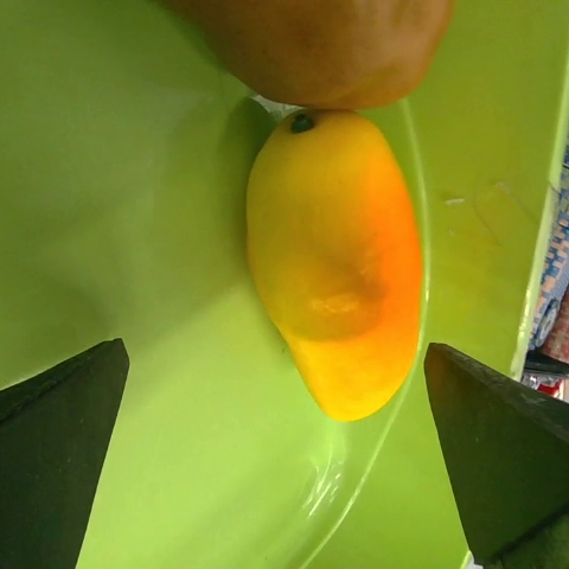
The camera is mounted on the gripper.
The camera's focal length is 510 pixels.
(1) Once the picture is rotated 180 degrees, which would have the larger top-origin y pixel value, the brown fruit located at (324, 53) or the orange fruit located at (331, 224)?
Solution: the brown fruit
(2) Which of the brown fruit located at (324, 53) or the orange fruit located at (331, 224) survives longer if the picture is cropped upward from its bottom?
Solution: the brown fruit
